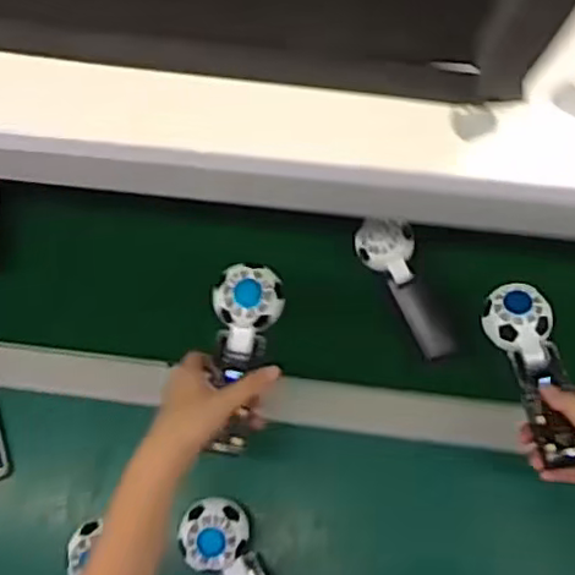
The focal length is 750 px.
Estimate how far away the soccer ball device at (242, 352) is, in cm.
69.7
